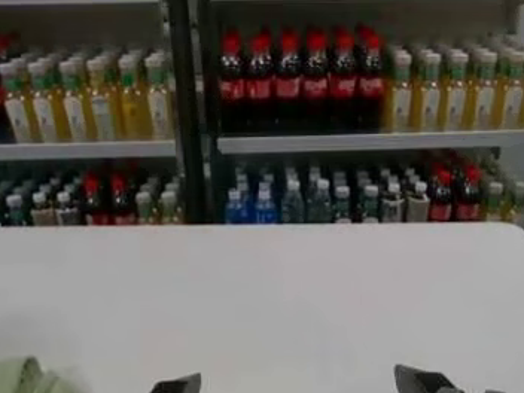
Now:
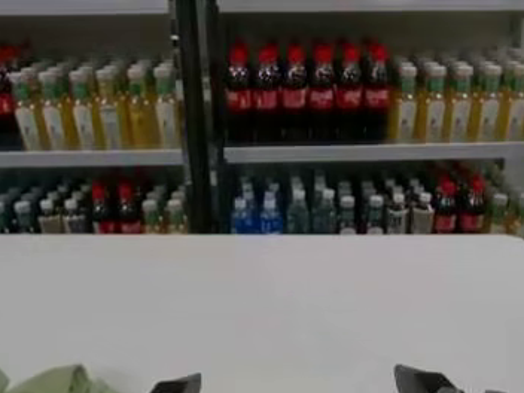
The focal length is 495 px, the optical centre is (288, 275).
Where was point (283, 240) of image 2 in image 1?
[279, 230]
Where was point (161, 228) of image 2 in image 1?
[155, 220]
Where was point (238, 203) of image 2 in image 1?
[233, 194]
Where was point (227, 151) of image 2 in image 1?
[220, 141]
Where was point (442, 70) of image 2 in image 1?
[437, 58]
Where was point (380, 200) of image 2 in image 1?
[375, 189]
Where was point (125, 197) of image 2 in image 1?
[118, 189]
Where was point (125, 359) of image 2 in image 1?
[116, 351]
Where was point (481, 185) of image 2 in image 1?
[477, 174]
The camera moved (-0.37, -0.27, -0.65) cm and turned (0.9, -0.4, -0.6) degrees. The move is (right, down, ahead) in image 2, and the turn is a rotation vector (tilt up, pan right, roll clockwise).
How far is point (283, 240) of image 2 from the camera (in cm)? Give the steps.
Match in image 1: (279, 230)
Lens distortion: small
With the camera's turn undone = (279, 230) rotated by (-0.9, 0.4, 0.6) degrees = (283, 238)
Parallax in y = 238 - 240 = -2 px, too small to triangulate
Depth ~ 62.4 cm
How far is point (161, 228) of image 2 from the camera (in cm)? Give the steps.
Match in image 1: (155, 220)
Lens distortion: small
With the camera's turn undone = (155, 220) rotated by (-0.9, 0.4, 0.6) degrees = (159, 227)
Parallax in x = 159 - 161 = -2 px, too small to triangulate
Depth ~ 141.1 cm
